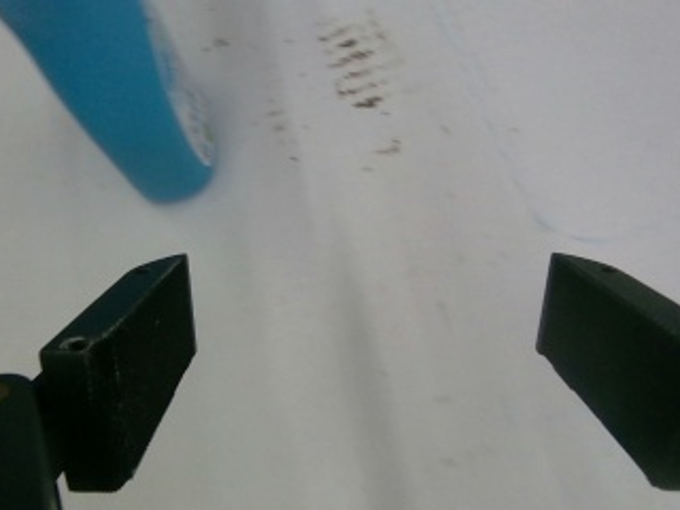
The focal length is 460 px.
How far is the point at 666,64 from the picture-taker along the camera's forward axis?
0.28 meters

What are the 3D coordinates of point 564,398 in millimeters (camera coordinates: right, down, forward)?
(105, 67, 219)

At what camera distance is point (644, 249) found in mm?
242

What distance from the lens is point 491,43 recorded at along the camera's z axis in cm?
28.4

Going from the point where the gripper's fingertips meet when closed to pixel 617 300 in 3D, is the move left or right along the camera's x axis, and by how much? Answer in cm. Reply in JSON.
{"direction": "right", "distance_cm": 4.2}

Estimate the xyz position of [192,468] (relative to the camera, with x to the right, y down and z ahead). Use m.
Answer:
(-0.068, 0.099, 0.210)

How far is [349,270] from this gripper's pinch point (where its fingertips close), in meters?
0.13

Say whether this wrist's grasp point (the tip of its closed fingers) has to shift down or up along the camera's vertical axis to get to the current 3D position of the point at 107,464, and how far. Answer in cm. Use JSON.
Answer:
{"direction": "down", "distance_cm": 2.5}

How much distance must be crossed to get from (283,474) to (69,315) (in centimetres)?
13.6

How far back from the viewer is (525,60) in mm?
280

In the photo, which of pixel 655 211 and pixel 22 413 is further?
pixel 655 211

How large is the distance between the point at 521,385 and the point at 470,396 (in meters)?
0.03

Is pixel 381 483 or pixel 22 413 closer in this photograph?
pixel 22 413

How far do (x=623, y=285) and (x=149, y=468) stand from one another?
21.0 cm

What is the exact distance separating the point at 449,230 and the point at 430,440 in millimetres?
105

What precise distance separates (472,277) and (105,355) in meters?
0.20

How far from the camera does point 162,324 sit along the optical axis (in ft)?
0.27

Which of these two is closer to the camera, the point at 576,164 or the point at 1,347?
the point at 1,347

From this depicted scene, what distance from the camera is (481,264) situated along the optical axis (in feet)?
0.79

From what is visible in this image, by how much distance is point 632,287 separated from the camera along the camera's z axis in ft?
0.27

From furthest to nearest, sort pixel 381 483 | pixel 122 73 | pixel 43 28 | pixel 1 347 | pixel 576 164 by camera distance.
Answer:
pixel 576 164 > pixel 1 347 > pixel 381 483 > pixel 122 73 > pixel 43 28

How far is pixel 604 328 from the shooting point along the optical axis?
83 mm

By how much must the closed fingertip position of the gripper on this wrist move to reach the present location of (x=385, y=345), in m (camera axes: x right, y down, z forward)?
(0.017, 0.038, 0.115)

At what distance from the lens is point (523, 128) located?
0.870 feet

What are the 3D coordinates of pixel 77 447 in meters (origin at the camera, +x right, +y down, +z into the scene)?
(-0.039, 0.028, 0.067)

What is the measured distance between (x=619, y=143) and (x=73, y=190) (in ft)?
1.01

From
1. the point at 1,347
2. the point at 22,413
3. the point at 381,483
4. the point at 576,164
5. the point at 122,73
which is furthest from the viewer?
the point at 576,164
